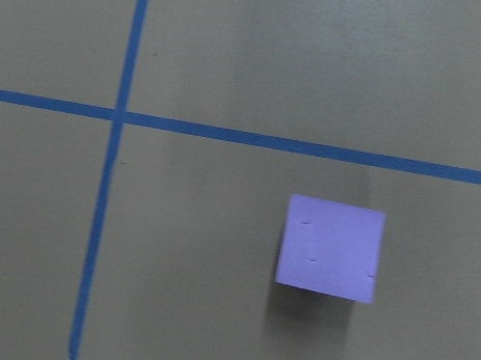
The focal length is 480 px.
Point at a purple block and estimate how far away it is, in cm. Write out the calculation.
Position in the image: (330, 249)
Endpoints: (284, 239), (377, 257)
Size in the image = sqrt((377 - 284)^2 + (257 - 239)^2) = 95 px
Actual size ≈ 6.0 cm
Distance from the camera = focal length * actual size / size in the image = 480 * 6.0 / 95 = 30.3 cm
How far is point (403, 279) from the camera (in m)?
0.363
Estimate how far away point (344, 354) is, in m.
0.366
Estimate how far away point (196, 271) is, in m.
0.387
